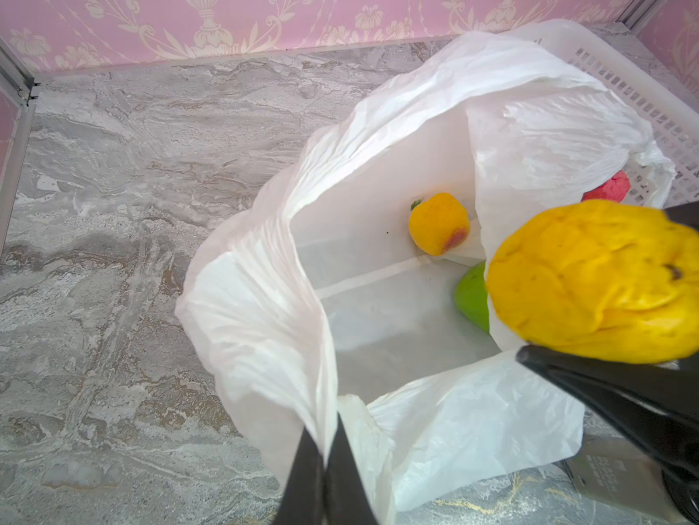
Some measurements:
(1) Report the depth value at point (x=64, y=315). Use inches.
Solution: 12 inches
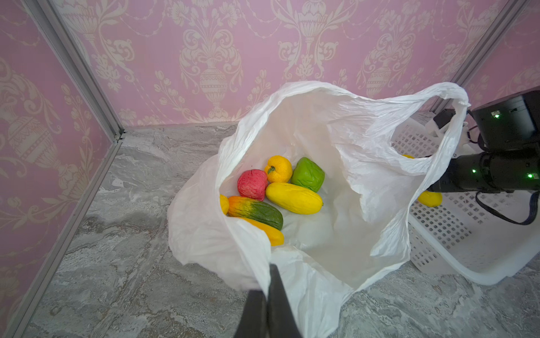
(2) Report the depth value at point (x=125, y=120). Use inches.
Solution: 24 inches
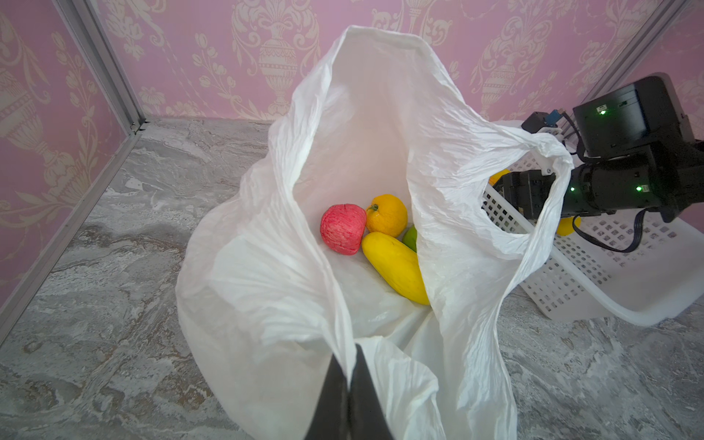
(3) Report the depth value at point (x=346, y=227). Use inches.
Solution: 13 inches
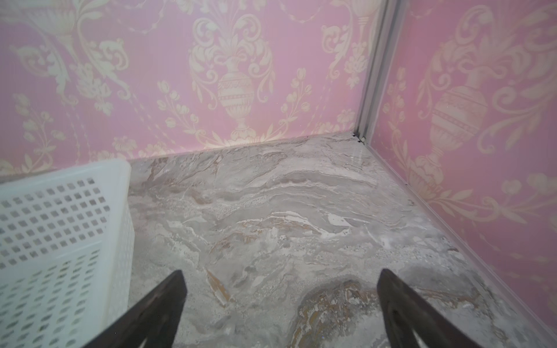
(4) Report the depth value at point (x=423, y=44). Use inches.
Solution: 14 inches
